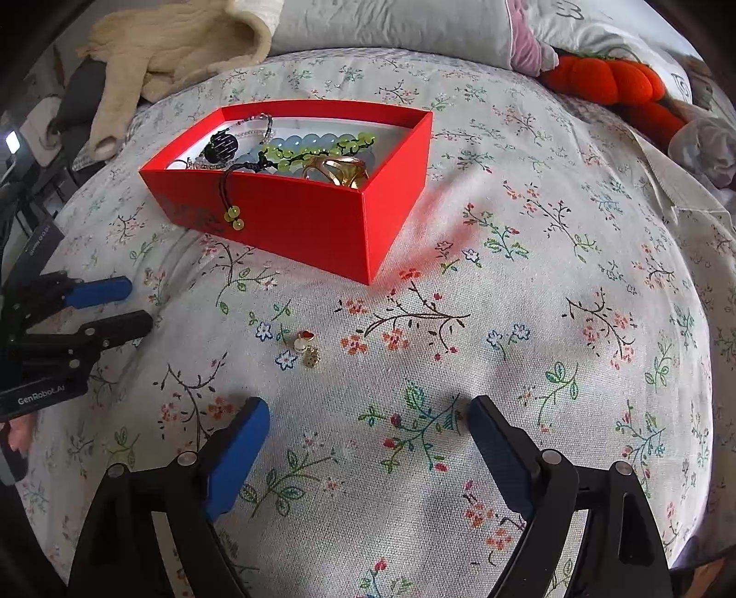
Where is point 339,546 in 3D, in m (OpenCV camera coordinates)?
(-0.011, 0.082, 0.080)

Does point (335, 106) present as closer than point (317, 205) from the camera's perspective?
No

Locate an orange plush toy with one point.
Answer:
(606,87)

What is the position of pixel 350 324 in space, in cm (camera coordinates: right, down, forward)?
(-0.8, 0.0, 12.6)

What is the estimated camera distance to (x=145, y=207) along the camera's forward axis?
0.190 metres

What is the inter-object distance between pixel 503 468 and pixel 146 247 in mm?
261

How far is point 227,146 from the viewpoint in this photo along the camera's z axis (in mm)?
144

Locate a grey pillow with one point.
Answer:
[391, 23]

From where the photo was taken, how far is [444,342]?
0.398 ft

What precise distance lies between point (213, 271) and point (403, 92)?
326 millimetres

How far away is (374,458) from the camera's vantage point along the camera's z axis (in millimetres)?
99

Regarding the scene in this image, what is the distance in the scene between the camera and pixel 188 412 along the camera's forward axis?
107mm

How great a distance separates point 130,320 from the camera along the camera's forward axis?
4.95 inches

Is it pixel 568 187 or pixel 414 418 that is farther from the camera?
pixel 568 187

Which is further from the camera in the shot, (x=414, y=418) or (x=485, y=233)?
(x=485, y=233)

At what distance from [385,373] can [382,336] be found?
17 millimetres

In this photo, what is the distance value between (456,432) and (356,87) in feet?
1.340

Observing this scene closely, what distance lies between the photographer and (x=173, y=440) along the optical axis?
0.326 feet

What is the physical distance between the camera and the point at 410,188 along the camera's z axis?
140mm
